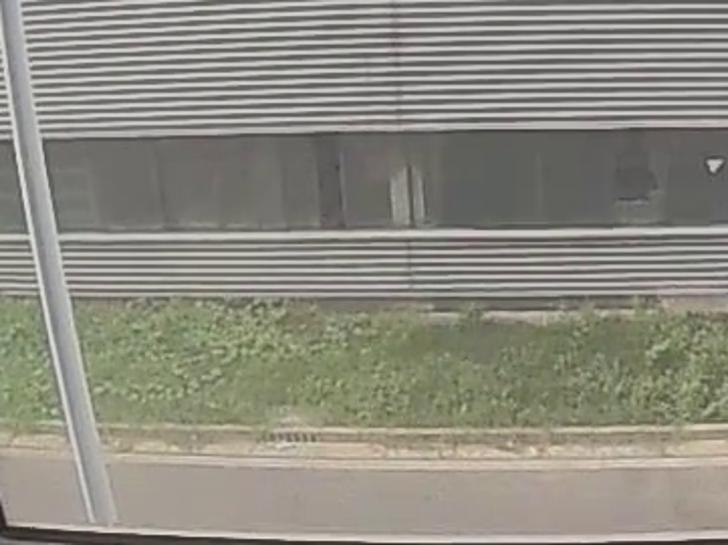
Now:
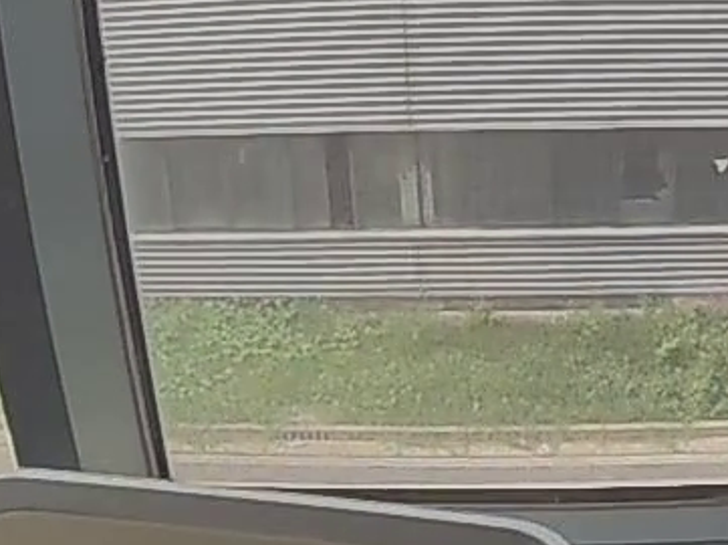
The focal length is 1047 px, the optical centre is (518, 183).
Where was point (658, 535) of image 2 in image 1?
out of view
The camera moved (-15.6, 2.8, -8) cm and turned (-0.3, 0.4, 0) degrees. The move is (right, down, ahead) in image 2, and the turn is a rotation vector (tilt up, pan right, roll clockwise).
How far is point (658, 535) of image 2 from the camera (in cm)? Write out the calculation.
Same point in image 1: out of view, so can't triangulate
Depth ≈ 98.9 cm
